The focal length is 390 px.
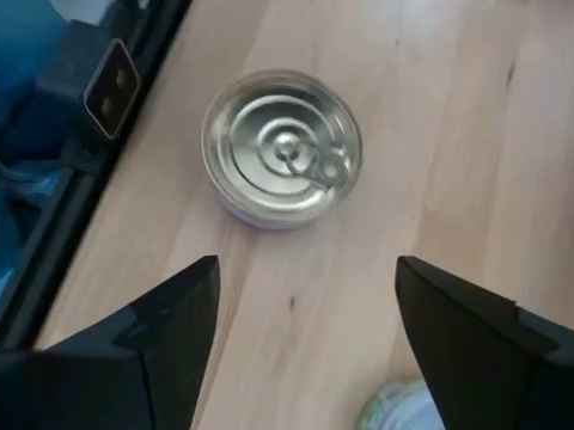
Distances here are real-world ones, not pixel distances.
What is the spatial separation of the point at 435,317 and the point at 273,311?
0.15 metres

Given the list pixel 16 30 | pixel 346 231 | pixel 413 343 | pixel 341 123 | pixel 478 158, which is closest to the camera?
pixel 413 343

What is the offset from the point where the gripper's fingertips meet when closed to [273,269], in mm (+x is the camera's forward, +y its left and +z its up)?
(122, 14, -13)

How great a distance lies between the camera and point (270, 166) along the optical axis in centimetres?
20.2

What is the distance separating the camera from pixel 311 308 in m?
0.23

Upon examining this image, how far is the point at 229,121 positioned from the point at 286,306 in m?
0.11

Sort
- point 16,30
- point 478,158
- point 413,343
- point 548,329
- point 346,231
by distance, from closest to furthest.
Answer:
point 548,329 < point 413,343 < point 346,231 < point 478,158 < point 16,30

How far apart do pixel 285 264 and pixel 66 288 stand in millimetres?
124

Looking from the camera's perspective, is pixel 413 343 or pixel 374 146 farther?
pixel 374 146

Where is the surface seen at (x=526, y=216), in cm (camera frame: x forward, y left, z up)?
(26.6, -16.0, -0.1)

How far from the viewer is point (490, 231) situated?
0.26 meters

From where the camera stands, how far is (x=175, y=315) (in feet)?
0.23

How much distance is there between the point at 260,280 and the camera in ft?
0.75

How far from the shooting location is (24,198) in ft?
1.43

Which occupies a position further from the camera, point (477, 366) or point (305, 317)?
point (305, 317)

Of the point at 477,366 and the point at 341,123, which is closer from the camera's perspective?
the point at 477,366

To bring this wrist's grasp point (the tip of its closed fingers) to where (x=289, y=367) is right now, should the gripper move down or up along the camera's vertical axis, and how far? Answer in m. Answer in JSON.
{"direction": "down", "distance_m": 0.067}

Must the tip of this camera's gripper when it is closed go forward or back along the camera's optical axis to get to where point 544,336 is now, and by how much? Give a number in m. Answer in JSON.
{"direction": "back", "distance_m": 0.045}

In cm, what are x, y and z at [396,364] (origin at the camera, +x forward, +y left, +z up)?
(22.9, -6.3, -8.7)

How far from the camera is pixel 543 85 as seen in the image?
0.29 m

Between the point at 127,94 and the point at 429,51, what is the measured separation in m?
0.21

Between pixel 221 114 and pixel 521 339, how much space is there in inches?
6.78

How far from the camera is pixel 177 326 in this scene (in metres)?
0.07

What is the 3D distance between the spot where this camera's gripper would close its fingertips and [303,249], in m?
0.13

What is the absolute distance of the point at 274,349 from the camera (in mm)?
221

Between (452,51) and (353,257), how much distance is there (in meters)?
0.17

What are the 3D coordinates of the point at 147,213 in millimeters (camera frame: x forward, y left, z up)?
(228, 82, 1)
